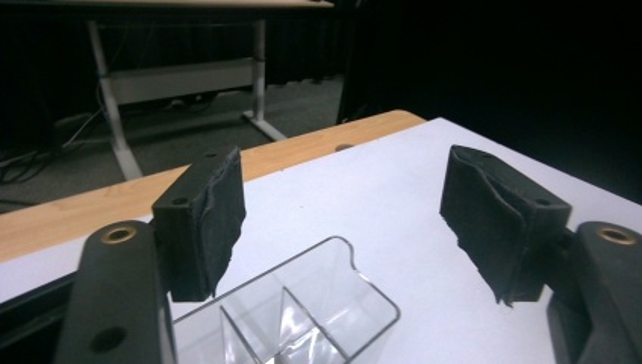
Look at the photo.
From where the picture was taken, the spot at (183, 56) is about 180.5 cm away.
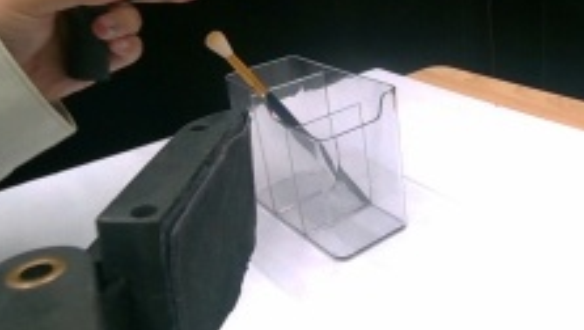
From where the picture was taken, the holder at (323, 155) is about 33.9 cm away.
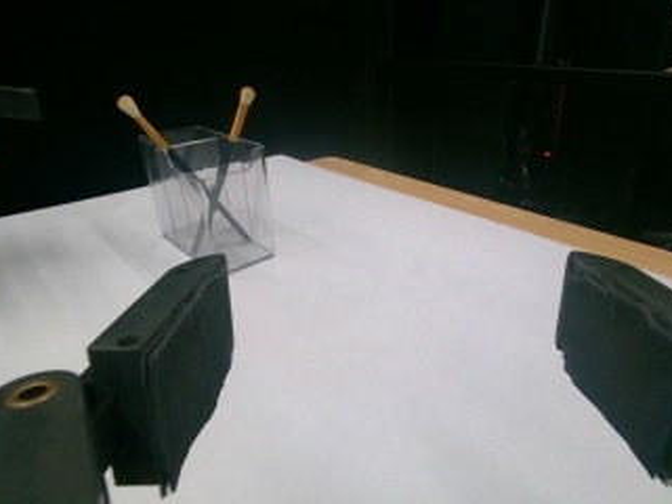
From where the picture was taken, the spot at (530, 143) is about 193.6 cm away.
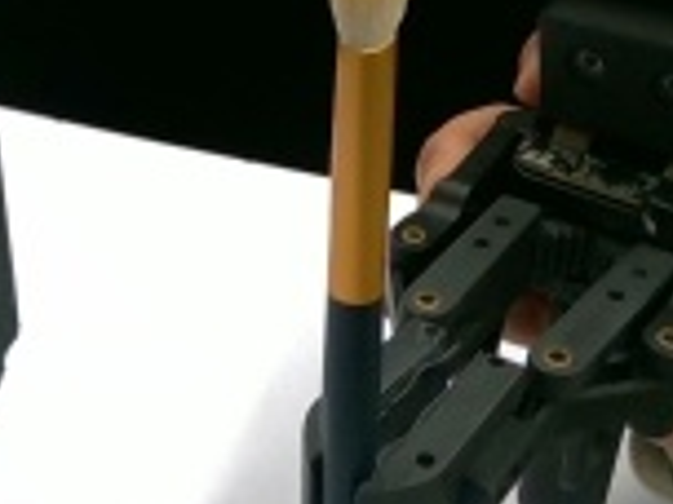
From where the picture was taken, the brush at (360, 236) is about 12.1 cm away.
